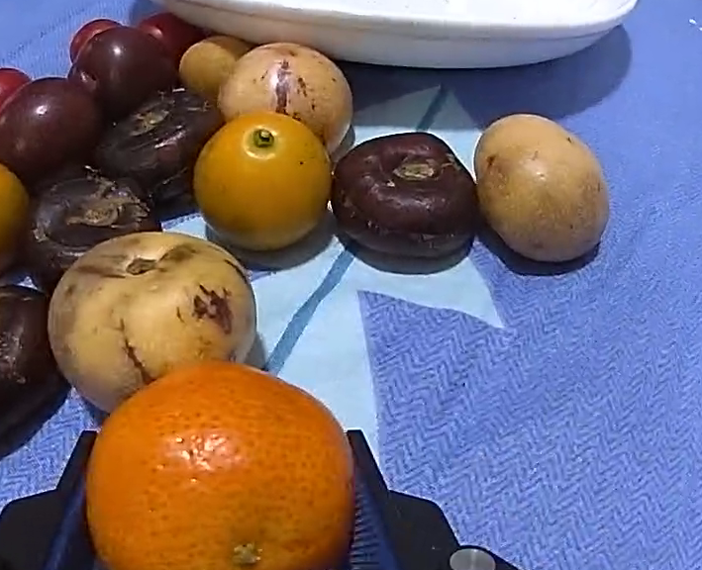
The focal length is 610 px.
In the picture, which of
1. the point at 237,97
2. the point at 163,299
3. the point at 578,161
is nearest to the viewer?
the point at 163,299

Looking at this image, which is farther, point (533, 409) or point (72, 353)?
point (533, 409)

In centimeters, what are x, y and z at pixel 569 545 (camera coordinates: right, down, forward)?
(4.9, 5.5, 11.7)

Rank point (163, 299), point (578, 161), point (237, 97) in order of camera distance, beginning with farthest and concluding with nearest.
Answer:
point (237, 97), point (578, 161), point (163, 299)

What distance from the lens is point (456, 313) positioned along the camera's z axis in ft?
0.520

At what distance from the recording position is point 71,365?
0.377ft

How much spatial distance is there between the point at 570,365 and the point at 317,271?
2.88 inches

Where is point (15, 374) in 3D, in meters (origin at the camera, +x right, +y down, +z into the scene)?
(-0.075, 0.021, 0.122)

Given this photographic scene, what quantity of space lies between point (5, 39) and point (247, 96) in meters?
0.194

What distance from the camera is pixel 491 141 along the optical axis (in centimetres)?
16.5

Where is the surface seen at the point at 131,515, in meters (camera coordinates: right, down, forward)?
(-0.032, 0.035, 0.084)

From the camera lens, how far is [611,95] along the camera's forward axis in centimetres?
23.7

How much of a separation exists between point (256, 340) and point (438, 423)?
0.050 meters

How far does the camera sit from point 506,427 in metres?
0.137

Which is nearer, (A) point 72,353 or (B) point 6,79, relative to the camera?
(A) point 72,353

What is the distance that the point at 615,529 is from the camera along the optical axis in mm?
119

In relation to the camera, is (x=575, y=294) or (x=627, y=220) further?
(x=627, y=220)

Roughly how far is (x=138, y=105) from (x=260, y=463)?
14.9 cm

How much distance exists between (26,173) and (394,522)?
14.9 centimetres

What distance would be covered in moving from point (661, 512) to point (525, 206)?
0.084 meters

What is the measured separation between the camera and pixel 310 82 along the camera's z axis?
0.179m

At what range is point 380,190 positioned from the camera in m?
0.163

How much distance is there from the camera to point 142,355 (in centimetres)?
11.0
